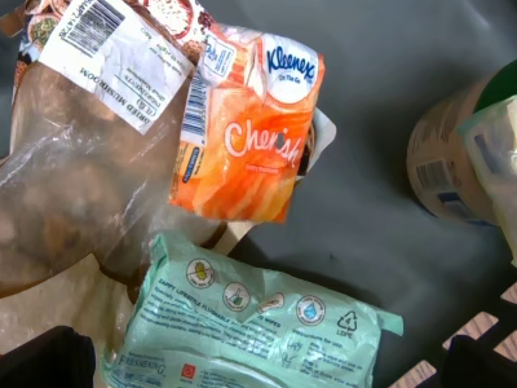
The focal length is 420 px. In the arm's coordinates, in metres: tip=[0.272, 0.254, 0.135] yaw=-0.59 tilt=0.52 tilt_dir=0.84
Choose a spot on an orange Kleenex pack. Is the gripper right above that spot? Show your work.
Orange Kleenex pack: pixel (257, 79)
Going straight down, the gripper lands at: (245, 293)
Error right in the picture ≈ 0.003 m
Error up in the picture ≈ 0.084 m
Picture right, in the arm's axes = (cos(yaw), sin(yaw)) = (cos(-0.59), sin(-0.59)) = (0.831, -0.556)
Picture up, in the arm's axes = (-sin(yaw), cos(yaw)) = (0.556, 0.831)
Move = error right · picture right + error up · picture up = 0.003 · (0.831, -0.556) + 0.084 · (0.556, 0.831) = (0.049, 0.068) m
Goal = tip + move = (0.272, 0.254) + (0.049, 0.068) = (0.321, 0.322) m
Length of the move = √(0.049² + 0.068²) = 0.084 m
Lined up (within 0.02 m)? 0.084 ≥ 0.02, so no
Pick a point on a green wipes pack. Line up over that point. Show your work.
Green wipes pack: pixel (246, 356)
Going straight down, the gripper lands at: (245, 293)
Error right in the picture ≈ 0.001 m
Error up in the picture ≈ -0.026 m
Picture right, in the arm's axes = (cos(yaw), sin(yaw)) = (cos(-0.59), sin(-0.59)) = (0.831, -0.556)
Picture up, in the arm's axes = (-sin(yaw), cos(yaw)) = (0.556, 0.831)
Move = error right · picture right + error up · picture up = 0.001 · (0.831, -0.556) + (-0.026) · (0.556, 0.831) = (-0.014, -0.022) m
Goal = tip + move = (0.272, 0.254) + (-0.014, -0.022) = (0.258, 0.232) m
Length of the move = √((-0.014)² + (-0.022)²) = 0.026 m
Lined up already (within 0.02 m)? 0.026 ≥ 0.02, so no
